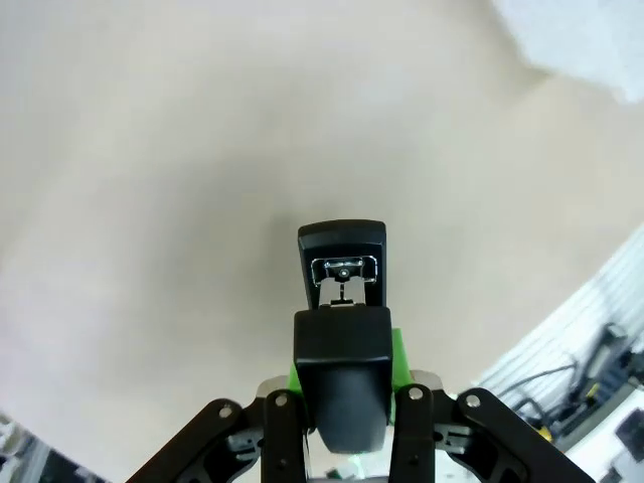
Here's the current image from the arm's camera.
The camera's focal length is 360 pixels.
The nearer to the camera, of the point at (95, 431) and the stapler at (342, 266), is the stapler at (342, 266).
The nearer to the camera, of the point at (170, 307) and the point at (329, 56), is the point at (329, 56).
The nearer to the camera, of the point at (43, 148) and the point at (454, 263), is the point at (43, 148).
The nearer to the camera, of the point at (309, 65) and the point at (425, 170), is the point at (309, 65).
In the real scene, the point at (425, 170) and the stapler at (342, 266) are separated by nine centimetres, point to point.
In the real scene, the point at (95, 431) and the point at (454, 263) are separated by thirty-one centimetres, point to point.
